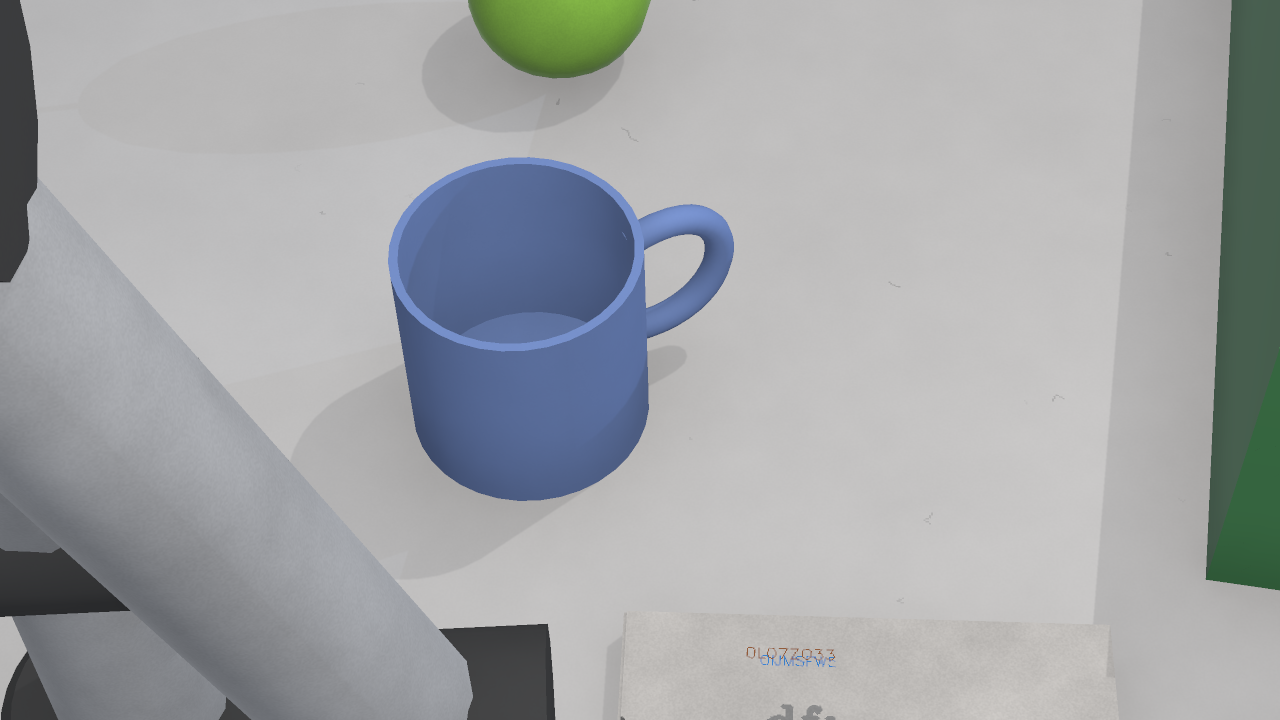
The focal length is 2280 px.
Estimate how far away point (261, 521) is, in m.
0.506
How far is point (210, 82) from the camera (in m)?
0.885
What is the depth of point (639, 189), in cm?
84.5
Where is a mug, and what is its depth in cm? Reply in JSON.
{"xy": [533, 285], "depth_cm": 79.3}
